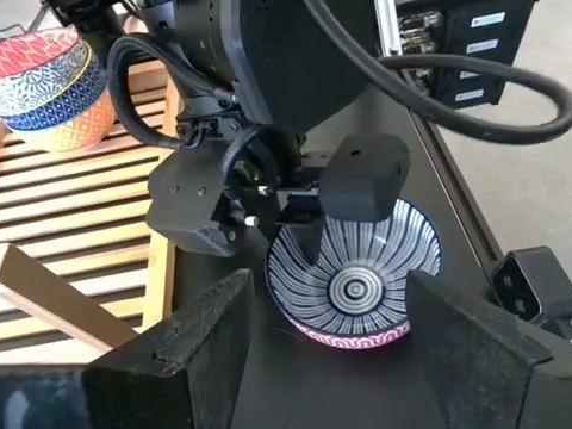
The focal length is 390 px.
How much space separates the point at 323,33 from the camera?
0.457ft

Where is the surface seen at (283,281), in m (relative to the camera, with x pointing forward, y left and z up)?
(0.273, 0.002, -0.048)

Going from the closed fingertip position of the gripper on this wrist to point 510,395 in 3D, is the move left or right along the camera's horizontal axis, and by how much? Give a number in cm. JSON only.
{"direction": "right", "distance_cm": 2.4}

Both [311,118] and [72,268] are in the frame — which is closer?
[311,118]

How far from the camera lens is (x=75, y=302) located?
209 mm

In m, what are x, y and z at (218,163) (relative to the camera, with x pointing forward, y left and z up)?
(0.209, 0.036, 0.027)

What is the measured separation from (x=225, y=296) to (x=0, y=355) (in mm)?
332

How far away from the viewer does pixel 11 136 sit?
495mm

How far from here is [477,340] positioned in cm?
7.0

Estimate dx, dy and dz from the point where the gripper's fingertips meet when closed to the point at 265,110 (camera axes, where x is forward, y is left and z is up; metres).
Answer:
(0.034, 0.020, 0.059)

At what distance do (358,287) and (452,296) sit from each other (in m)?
0.208

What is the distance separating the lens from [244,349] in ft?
0.309

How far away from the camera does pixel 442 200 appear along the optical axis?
1.095 feet

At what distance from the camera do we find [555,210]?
1.130m

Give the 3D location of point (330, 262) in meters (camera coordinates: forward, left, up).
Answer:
(0.300, -0.035, -0.038)

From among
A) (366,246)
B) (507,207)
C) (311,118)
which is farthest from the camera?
(507,207)

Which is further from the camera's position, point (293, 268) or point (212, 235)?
point (293, 268)

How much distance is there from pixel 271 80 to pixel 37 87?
0.331 meters

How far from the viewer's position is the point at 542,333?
6.7 centimetres

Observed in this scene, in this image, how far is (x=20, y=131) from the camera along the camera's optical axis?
40.2cm

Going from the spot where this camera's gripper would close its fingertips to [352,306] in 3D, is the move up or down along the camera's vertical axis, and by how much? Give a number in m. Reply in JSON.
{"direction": "down", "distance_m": 0.048}

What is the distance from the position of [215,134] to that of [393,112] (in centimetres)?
25.4

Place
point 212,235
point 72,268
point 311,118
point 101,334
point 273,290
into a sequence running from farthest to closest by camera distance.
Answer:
point 72,268
point 273,290
point 101,334
point 212,235
point 311,118

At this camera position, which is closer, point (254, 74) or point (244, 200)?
point (254, 74)

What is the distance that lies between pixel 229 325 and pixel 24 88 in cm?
39.0

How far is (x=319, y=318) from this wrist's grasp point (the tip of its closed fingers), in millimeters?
176

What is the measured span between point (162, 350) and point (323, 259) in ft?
0.796
